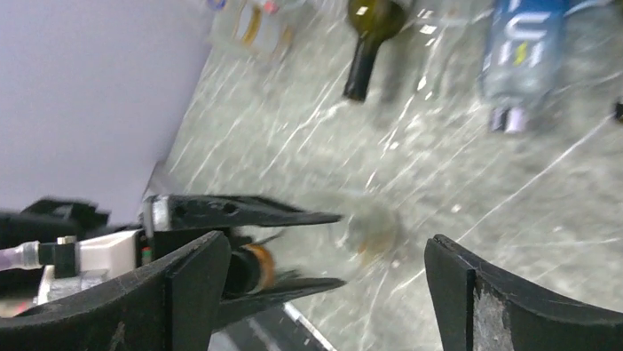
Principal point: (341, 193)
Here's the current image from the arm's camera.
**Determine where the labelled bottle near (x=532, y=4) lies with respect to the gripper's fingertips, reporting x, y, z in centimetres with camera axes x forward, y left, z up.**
(17.3, -16.7, 17.8)

